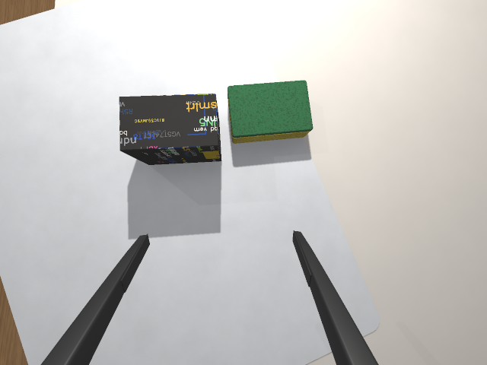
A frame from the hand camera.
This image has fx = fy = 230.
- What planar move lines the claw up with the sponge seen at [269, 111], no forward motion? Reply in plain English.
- To center the sponge seen at [269, 111] on the tool axis, the gripper moves 5.3 cm right and 4.9 cm up.
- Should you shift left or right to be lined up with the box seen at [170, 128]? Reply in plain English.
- To grasp the box seen at [170, 128], the jaws have to slide left.
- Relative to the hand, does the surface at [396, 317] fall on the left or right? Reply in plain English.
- Relative to my fingers, the surface at [396, 317] is on my right.
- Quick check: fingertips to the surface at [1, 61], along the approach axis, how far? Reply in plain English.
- The gripper's remaining advance to be level with the surface at [1, 61] is 25.1 cm.
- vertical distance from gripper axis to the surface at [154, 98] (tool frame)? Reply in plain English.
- The gripper's vertical error to the surface at [154, 98], expressed in its own frame, is 6.9 cm up.
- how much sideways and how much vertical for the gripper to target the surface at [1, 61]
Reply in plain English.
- The lateral and vertical move bringing the gripper in line with the surface at [1, 61] is 30.9 cm left and 10.8 cm up.
